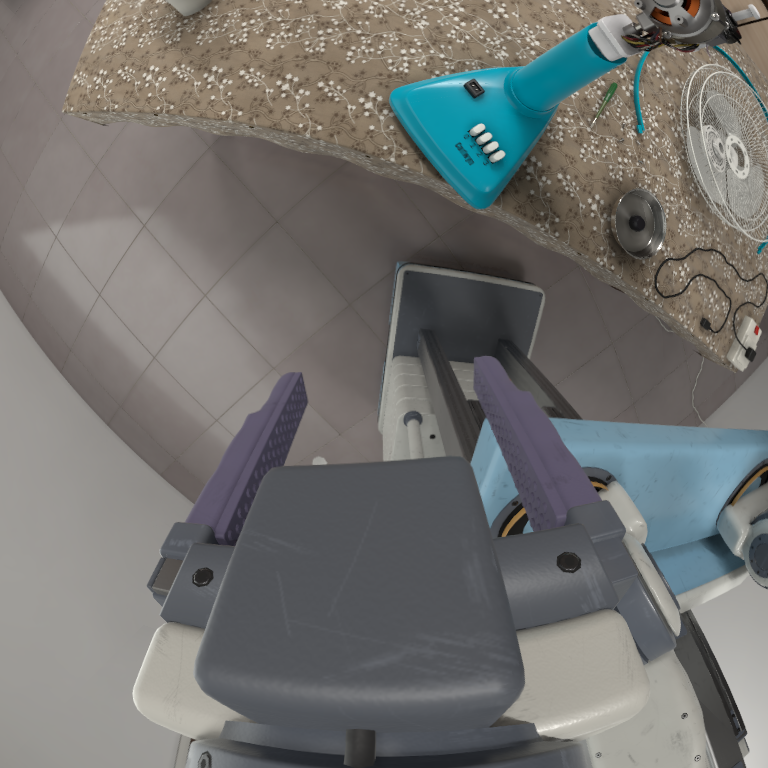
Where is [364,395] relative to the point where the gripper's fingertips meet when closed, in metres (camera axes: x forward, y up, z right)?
(1.446, -0.054, -0.091)

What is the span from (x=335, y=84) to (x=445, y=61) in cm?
20.3

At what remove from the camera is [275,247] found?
1306 millimetres

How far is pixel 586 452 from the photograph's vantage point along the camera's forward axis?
9.56 inches

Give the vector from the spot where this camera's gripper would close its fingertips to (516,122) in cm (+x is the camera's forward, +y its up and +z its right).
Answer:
(27.4, 42.3, 21.3)

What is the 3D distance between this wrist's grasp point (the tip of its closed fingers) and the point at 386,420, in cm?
113.0

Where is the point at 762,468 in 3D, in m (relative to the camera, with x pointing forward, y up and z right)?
(0.280, -0.116, 0.521)

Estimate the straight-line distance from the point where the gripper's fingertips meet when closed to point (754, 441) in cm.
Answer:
48.6

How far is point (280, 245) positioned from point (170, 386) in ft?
2.990

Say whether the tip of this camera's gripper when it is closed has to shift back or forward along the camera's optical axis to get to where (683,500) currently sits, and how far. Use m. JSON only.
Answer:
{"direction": "forward", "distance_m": 0.116}

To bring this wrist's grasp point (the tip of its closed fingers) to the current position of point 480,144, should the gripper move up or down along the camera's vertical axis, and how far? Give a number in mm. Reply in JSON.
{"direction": "up", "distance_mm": 382}

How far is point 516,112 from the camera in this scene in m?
0.433

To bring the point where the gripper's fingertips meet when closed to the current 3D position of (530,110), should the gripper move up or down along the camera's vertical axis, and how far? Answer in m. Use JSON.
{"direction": "up", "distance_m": 0.433}

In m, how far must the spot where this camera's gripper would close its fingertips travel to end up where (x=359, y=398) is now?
1.459

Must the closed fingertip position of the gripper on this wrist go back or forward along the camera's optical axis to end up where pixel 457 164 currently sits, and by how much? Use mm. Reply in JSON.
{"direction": "forward", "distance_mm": 326}

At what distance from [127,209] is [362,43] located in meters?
1.345

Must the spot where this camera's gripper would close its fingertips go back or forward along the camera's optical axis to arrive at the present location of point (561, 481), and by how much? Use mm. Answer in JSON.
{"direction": "back", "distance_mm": 86}

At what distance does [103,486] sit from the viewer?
57.30 inches

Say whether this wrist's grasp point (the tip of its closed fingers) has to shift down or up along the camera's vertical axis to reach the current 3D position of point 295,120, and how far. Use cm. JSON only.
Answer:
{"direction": "up", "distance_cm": 46.5}

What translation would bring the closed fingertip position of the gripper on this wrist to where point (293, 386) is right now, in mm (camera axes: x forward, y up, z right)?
(-16, -3, -42)
